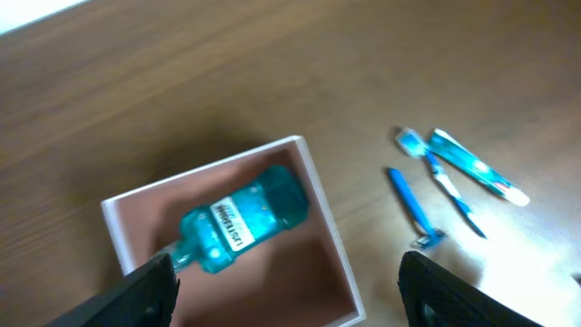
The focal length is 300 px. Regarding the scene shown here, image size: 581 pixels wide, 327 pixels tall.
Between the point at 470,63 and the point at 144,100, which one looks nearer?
the point at 144,100

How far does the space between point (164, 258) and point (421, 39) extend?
45.8 centimetres

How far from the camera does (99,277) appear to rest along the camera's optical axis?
34.9 cm

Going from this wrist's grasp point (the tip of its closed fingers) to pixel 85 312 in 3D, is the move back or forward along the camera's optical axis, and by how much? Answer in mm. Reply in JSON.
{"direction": "back", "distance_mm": 36}

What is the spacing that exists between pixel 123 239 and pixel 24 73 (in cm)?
26.4

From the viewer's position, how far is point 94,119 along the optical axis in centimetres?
36.5

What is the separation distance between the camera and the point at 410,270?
8.8cm

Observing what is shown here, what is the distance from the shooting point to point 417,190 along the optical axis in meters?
0.40

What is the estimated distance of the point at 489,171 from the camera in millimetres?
397

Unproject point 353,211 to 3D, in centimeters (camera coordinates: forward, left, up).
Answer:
(39.1, -8.0, -6.2)

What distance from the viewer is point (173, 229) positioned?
0.36 m

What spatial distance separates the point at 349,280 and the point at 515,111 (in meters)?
0.36

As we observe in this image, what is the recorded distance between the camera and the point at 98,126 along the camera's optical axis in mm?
365

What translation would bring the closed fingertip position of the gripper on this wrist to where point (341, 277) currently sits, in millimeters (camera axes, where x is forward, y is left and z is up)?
(226, -54, -90)

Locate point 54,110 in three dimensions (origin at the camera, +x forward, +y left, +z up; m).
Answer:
(0.360, 0.296, 0.067)

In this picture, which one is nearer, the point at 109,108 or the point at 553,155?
the point at 109,108

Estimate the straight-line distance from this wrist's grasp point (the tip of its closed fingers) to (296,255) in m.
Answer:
0.29

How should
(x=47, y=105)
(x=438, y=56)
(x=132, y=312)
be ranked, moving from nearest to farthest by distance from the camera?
(x=132, y=312) → (x=47, y=105) → (x=438, y=56)

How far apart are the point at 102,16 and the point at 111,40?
0.03 metres

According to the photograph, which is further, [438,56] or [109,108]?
[438,56]

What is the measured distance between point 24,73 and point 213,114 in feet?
0.77

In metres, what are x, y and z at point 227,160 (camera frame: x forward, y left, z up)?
(0.284, 0.063, 0.004)

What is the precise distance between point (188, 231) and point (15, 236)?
0.21 metres

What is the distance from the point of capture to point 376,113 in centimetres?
40.8

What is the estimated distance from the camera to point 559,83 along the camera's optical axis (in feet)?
1.47

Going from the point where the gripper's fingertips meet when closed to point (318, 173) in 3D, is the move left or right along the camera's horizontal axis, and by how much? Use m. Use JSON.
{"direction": "right", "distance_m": 0.034}

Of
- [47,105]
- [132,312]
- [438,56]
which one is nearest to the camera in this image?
[132,312]
